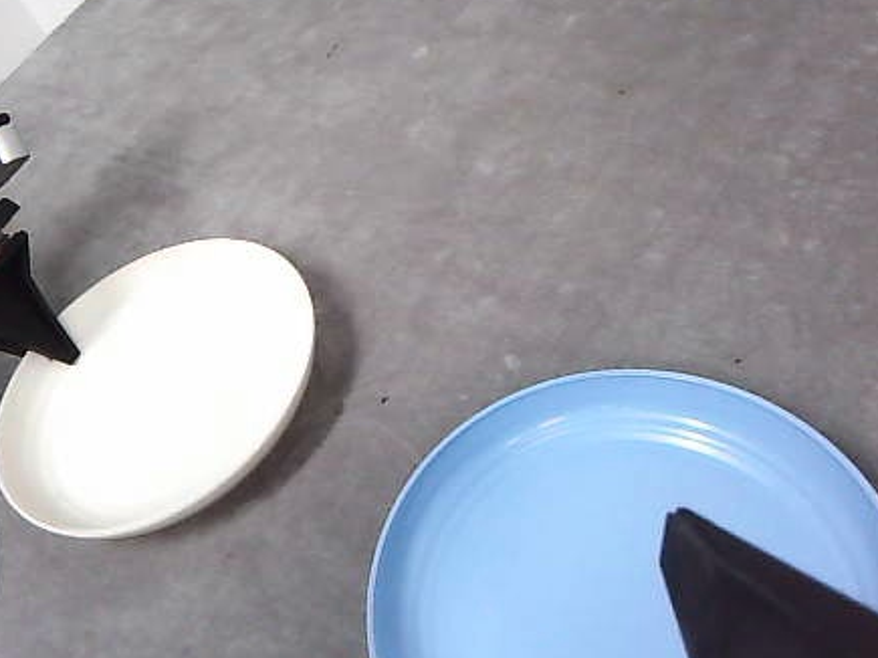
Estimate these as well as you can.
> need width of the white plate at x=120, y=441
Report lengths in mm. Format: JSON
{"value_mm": 192}
